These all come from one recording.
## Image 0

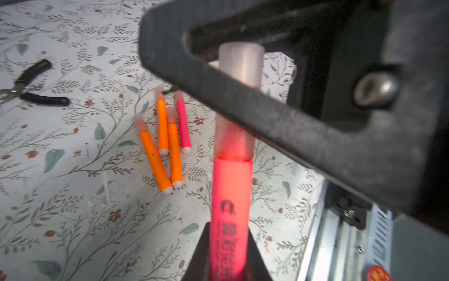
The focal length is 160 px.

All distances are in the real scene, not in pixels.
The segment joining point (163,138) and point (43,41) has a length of 30.6 cm.
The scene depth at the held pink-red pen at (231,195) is 5.9 cm.
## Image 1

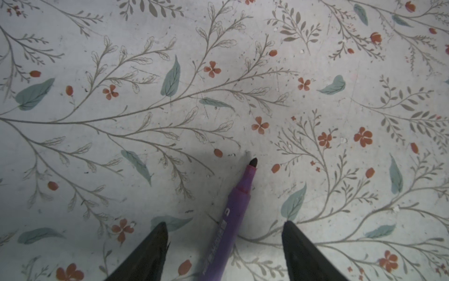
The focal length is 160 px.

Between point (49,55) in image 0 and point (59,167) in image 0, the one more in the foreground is point (59,167) in image 0.
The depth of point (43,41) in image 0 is 29.9 cm.
